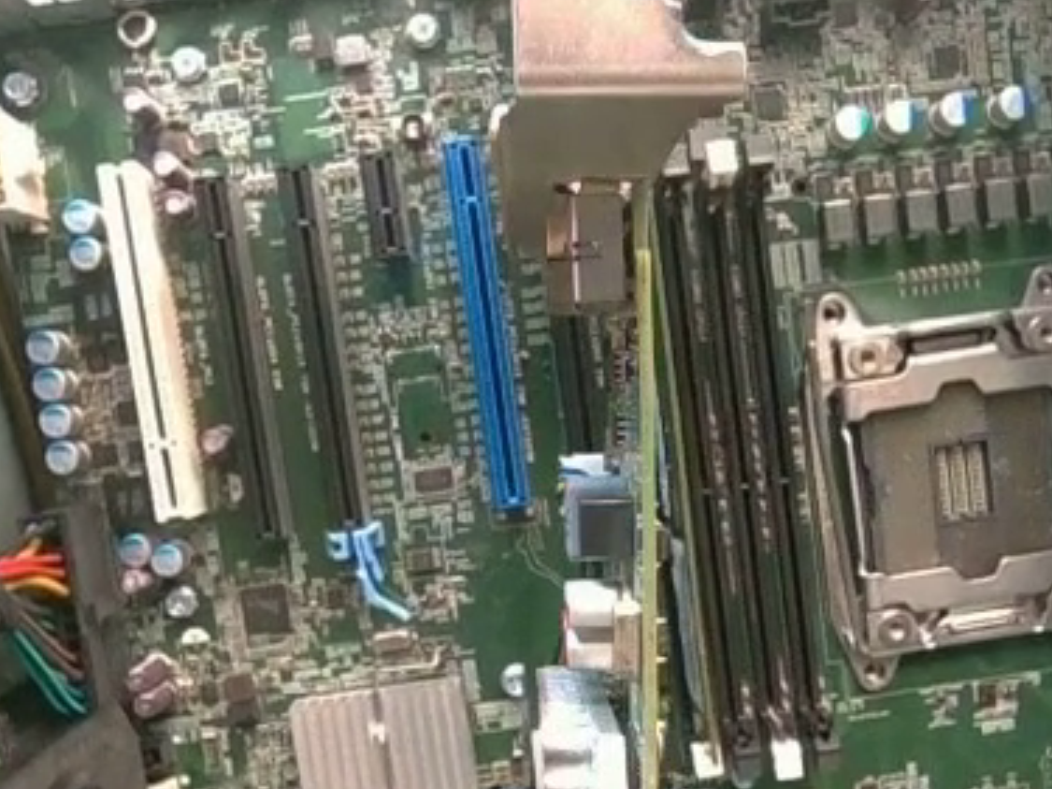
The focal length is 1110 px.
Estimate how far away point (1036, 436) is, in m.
0.283
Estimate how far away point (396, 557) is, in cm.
28.4
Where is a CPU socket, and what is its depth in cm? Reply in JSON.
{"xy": [958, 425], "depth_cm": 28.2}
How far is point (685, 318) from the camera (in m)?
0.276
